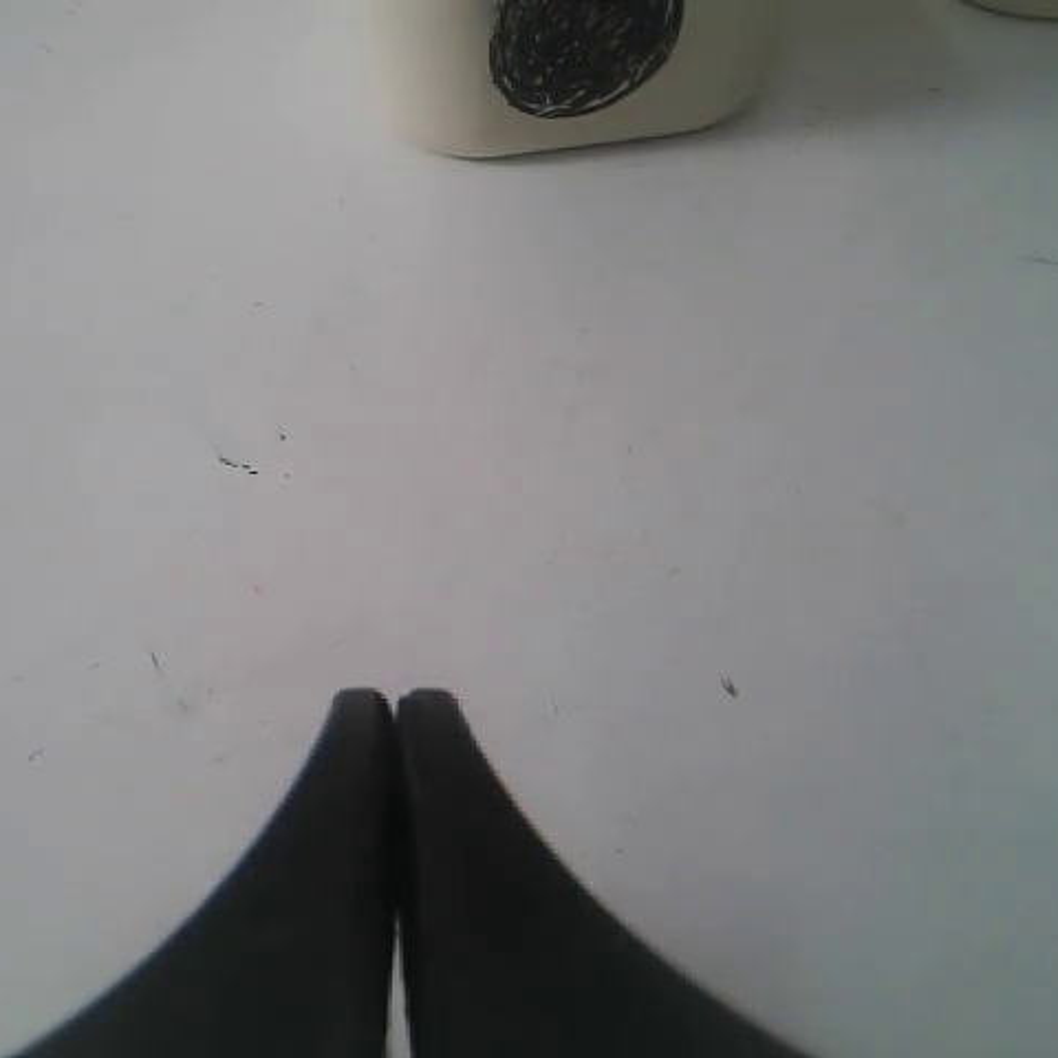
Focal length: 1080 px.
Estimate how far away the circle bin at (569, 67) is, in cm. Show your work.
True size: about 12.3 cm
Edges: (384, 78), (761, 78)
Size in the image = 761 - 384 = 377 px
Depth = focal length * true size / size in the image = 1080 * 12.3 / 377 = 35.2 cm
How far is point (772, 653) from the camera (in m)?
0.269
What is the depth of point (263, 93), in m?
0.428
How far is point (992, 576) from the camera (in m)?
0.278
